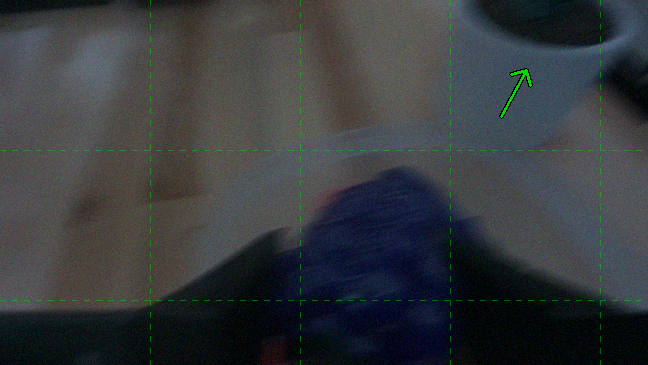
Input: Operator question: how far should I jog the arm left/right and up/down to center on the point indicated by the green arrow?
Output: 10.1 cm right, then 5.2 cm up
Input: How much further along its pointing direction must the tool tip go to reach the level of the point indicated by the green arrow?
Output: 9.6 cm
